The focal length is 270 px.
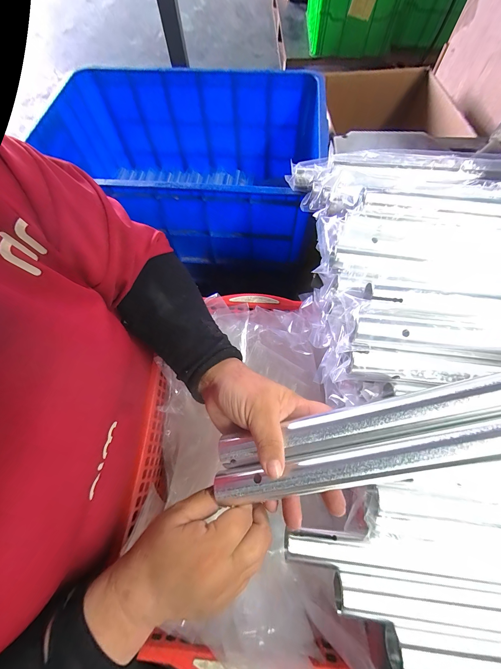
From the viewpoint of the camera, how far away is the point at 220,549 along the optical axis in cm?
20.0

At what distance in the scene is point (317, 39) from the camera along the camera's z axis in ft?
4.589

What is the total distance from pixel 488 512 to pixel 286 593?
0.691 feet

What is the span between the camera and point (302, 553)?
0.230 meters

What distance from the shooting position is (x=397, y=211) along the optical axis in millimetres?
304

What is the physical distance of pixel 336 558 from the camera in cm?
22.7

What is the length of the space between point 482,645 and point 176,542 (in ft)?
0.811

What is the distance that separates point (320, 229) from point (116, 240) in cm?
21.9

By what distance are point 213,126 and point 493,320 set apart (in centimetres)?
84.8

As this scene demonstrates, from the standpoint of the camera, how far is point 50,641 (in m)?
0.194

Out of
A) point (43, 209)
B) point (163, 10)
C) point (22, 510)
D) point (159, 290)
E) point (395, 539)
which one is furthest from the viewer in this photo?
point (163, 10)

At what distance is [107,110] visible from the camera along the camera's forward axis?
727 millimetres

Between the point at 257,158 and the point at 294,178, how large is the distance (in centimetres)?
48.5

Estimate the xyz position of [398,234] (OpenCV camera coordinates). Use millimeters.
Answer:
(166, -112, 300)

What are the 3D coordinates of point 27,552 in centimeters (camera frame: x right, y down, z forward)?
(-14.1, 13.8, 17.0)

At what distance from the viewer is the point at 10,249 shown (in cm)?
17.4

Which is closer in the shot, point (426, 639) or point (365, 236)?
point (426, 639)

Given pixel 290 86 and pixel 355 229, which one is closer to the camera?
pixel 355 229

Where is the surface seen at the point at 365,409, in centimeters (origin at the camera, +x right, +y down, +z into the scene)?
(9.3, 6.1, 21.7)

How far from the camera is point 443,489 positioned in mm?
222

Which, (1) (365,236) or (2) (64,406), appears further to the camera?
(1) (365,236)

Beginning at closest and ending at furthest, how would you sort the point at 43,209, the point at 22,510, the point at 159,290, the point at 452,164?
the point at 22,510, the point at 43,209, the point at 159,290, the point at 452,164

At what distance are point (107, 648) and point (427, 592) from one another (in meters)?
0.247
